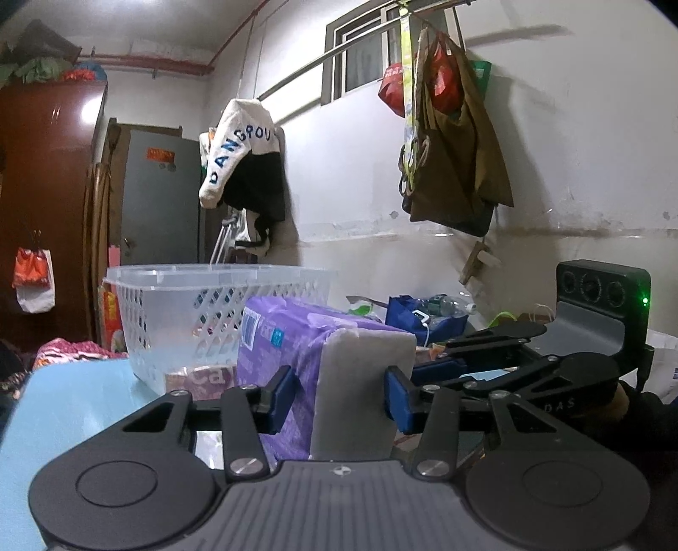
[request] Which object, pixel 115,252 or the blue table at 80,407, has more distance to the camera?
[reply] I think pixel 115,252.
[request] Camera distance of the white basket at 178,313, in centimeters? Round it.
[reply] It's roughly 26 cm from the lens.
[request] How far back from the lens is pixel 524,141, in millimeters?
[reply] The camera is 722 mm from pixel 524,141.
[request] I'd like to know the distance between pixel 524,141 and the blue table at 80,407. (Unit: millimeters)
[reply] Around 1097 mm.
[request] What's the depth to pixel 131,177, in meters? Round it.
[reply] Roughly 2.06 m.
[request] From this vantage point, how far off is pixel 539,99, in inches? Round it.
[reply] Somewhere near 26 in.
